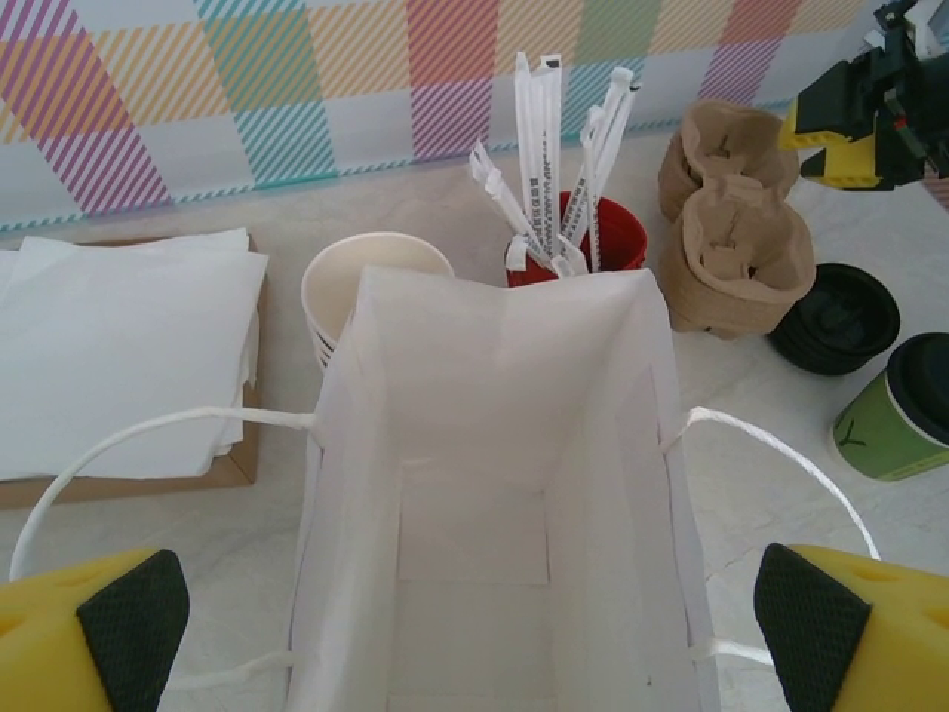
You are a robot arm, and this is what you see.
Taking x to grow rightward, would the offset dx = x_centre - x_object for the black lid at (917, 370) be positive or negative?
Negative.

Would the left arm have the shorter reach to the black lid, if arms stood at the photo's left and right edges?
No.

